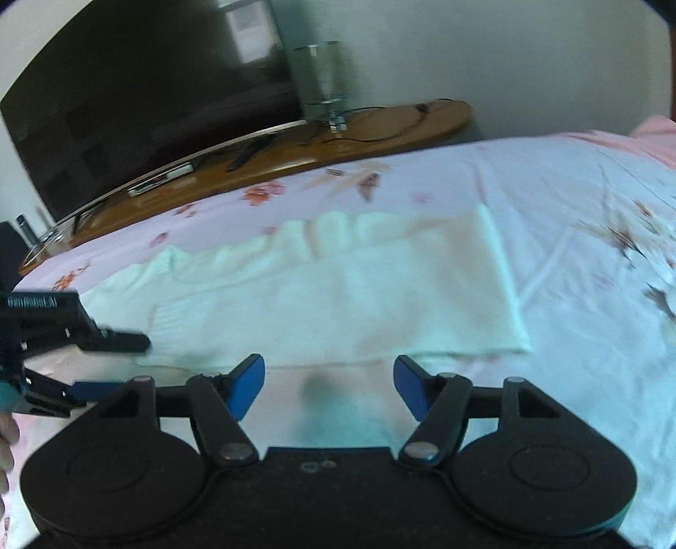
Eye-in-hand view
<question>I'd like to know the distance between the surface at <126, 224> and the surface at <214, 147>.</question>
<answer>About 0.389 metres</answer>
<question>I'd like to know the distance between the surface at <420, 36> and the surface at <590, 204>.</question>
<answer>About 0.889 metres</answer>
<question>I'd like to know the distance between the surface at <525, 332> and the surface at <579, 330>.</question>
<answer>About 0.045 metres</answer>
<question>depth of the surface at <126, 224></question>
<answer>About 0.860 metres</answer>
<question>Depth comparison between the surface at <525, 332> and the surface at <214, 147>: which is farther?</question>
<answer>The surface at <214, 147></answer>
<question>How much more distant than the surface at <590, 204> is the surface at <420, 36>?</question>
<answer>About 0.504 metres</answer>
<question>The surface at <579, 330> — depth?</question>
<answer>About 0.168 metres</answer>
